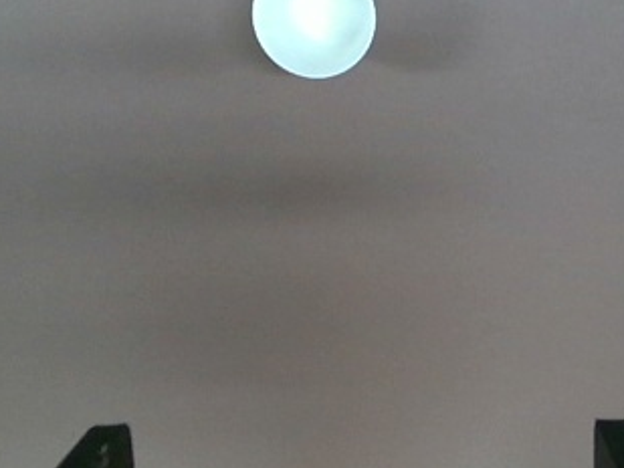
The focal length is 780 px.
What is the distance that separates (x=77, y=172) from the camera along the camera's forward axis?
62.5 cm

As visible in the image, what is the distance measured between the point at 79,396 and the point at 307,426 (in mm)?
190

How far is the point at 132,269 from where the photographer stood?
645mm

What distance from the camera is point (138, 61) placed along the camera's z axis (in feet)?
1.929

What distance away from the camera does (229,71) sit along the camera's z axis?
0.580 m

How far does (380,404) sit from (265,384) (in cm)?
9.5

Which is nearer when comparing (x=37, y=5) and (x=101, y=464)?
(x=101, y=464)

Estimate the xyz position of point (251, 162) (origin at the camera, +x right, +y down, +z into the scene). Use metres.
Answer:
(-0.044, -0.055, 0.599)

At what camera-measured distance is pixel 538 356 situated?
61.3 centimetres

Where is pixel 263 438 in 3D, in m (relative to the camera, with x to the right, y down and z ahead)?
(-0.037, 0.167, 0.677)

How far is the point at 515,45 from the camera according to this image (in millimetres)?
538

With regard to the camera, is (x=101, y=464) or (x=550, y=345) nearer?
(x=101, y=464)

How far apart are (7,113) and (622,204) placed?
18.52 inches

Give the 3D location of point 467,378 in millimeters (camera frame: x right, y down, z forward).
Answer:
(125, 115, 630)

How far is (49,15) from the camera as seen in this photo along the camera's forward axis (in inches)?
23.12

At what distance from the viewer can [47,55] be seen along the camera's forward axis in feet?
1.963

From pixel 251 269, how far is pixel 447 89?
8.17 inches

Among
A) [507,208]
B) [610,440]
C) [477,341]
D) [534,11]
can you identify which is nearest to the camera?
[610,440]

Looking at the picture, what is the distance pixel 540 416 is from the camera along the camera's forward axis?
63.0 cm

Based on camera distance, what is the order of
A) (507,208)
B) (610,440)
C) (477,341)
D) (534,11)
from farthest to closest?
1. (477,341)
2. (507,208)
3. (534,11)
4. (610,440)

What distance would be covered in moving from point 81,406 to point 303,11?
14.96 inches

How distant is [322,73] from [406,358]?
25.3 cm

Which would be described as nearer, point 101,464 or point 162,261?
point 101,464
